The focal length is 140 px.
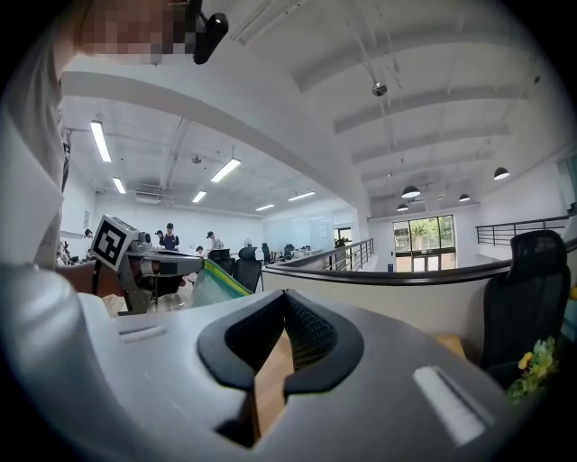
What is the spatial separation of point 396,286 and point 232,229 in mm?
6709

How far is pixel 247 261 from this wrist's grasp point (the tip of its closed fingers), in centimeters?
172.0

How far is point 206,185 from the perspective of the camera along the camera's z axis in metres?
4.844

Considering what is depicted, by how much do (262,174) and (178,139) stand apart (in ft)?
9.763

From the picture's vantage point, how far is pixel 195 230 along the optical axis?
520.0 cm

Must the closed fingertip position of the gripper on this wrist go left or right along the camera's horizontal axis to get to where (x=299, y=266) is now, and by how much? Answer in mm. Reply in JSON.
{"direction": "right", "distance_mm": 131}

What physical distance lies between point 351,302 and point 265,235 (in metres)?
6.449

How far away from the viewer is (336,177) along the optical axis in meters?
2.632

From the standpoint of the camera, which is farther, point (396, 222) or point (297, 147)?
point (396, 222)

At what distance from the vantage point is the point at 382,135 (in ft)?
9.080

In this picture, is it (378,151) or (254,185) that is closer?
(378,151)

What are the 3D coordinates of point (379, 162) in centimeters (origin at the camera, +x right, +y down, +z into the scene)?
(298.8, -206.4, 379.1)

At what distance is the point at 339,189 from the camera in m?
2.764

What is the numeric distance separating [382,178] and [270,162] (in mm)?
4179

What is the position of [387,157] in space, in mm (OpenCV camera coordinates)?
(3070, -2114, 3443)

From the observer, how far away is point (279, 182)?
5.490m

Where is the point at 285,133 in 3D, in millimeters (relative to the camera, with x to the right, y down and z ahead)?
(-38, -1038, 1364)

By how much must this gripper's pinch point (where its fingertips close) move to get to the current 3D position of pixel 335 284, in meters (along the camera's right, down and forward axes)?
(0.258, 0.263, 0.563)

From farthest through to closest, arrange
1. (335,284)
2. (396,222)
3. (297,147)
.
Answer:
(396,222)
(297,147)
(335,284)

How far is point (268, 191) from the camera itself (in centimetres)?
628.5

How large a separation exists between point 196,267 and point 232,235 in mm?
6628

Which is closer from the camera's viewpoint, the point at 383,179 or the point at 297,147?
the point at 297,147

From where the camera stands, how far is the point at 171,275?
6.96 inches

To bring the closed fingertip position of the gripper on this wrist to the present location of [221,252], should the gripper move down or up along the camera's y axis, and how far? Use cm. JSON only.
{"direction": "down", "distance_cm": 30.6}

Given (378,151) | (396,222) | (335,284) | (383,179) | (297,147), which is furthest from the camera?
(396,222)

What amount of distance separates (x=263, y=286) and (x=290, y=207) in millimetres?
5450

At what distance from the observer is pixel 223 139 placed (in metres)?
2.704
